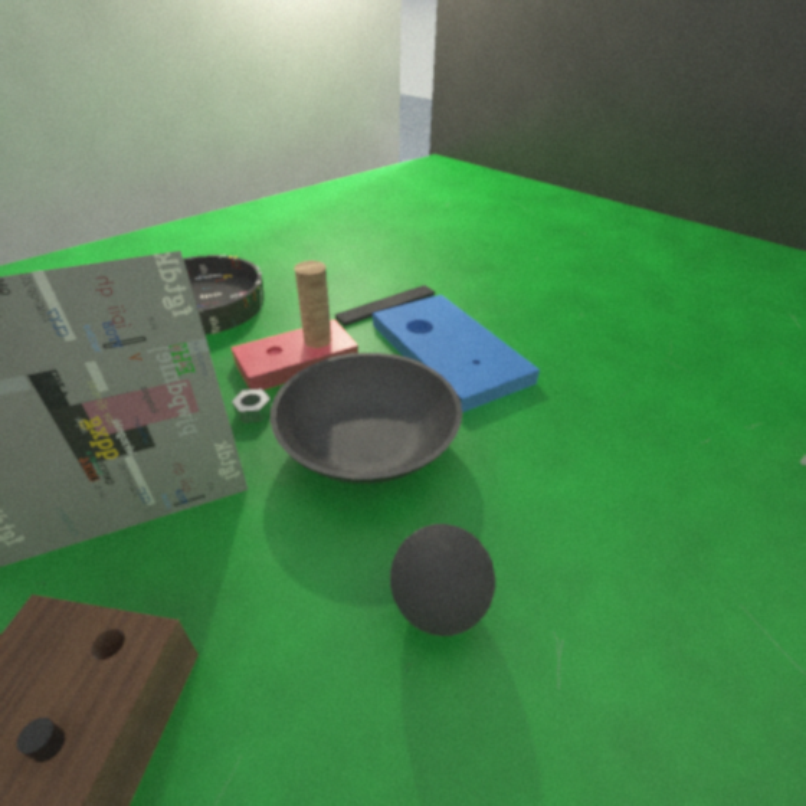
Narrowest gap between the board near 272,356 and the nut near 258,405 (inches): 0.4 in
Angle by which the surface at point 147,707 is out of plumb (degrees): 0 deg
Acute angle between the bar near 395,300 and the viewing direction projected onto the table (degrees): 53 deg
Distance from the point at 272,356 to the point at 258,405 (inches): 1.9 in
